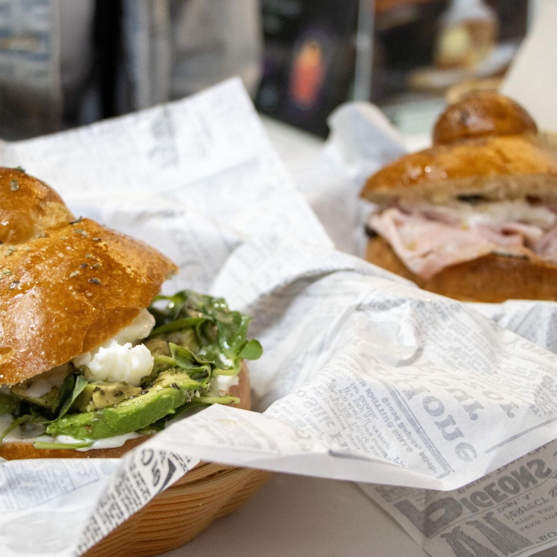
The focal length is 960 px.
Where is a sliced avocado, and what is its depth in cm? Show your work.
Pixel: (130, 411)
Opposite edges: (50, 434), (199, 383)
Size in the image = sqrt((199 - 50)**2 + (434 - 383)**2) = 157 px
Actual size ~ 5.4 cm
Depth = focal length * actual size / size in the image = 960 * 5.4 / 157 = 33.0 cm
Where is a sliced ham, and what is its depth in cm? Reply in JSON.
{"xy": [491, 234], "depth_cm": 48.8}
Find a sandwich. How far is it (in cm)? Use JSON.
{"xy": [50, 326], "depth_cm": 32.9}
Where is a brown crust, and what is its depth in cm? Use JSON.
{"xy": [11, 286], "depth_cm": 33.9}
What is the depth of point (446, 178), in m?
0.491
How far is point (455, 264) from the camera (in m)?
0.474
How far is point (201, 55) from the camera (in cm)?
67.5
